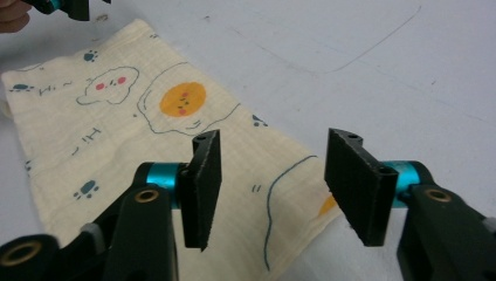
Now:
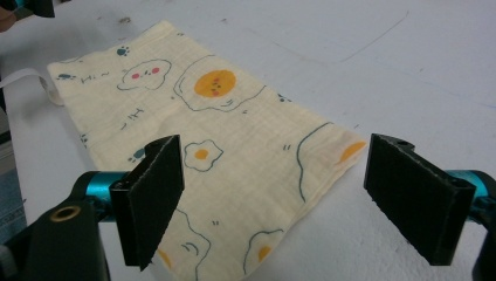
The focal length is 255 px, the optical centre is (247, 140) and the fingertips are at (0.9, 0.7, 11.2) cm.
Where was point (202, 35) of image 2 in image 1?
[181, 36]
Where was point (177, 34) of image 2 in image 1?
[150, 36]
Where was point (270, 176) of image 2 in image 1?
[232, 227]
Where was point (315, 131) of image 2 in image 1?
[293, 168]
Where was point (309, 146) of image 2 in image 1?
[283, 189]
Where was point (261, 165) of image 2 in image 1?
[223, 211]
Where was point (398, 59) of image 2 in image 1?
[404, 68]
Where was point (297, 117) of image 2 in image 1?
[273, 147]
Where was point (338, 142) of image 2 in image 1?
[319, 186]
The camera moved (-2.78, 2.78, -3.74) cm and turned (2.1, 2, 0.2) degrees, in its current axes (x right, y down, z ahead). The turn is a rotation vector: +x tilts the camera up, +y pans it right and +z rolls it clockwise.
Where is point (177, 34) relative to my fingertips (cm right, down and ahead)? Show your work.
Match in image 1: (150, 36)
Lens distortion: small
With the camera's turn undone = (150, 36) rotated by (-2.1, -2, -0.2) degrees = (141, 46)
Disparity in x = 141 − 177 = -36 px
Pixels from centre = 141 − 247 = -106 px
Depth = (focal length × move right − pixels from centre × move ahead) ÷ disparity = (255 × (-2.78) − (-106) × (-3.74)) ÷ (-36) = (-708.9 − 396.44) ÷ (-36) = -1105.34 ÷ (-36) = 30.7 cm
Right of the camera = (x − centre x) × depth ÷ focal length = (177 − 247) × 30.7 ÷ 255 = -8.4 cm
Down from the camera = (y − centre y) × depth ÷ focal length = (34 − 140) × 30.7 ÷ 255 = -12.8 cm
Offset = (right, down, depth) − fingertips = (-8.4, -12.8, 30.7) − (0.9, 0.7, 11.2) = (-9.3, -13.5, 19.5) cm
Would the fingertips close on that exact spot? no
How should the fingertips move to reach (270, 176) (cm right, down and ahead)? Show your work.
Match in image 1: (232, 227)
Lens distortion: small
With the camera's turn undone = (232, 227) rotated by (-2.1, -2, -0.2) degrees = (223, 238)
Disparity in y = 238 − 176 = 62 px
Pixels from centre = 238 − 140 = 98 px
Depth = (focal length × move down − pixels from centre × move ahead) ÷ disparity = (255 × 2.78 − 98 × (-3.74)) ÷ 62 = (708.9 − (-366.52)) ÷ 62 = 1075.42 ÷ 62 = 17.3 cm
Right of the camera = (x − centre x) × depth ÷ focal length = (270 − 247) × 17.3 ÷ 255 = 1.6 cm
Down from the camera = (y − centre y) × depth ÷ focal length = (176 − 140) × 17.3 ÷ 255 = 2.4 cm
Offset = (right, down, depth) − fingertips = (1.6, 2.4, 17.3) − (0.9, 0.7, 11.2) = (0.7, 1.7, 6.1) cm
Would the fingertips close on that exact spot? no
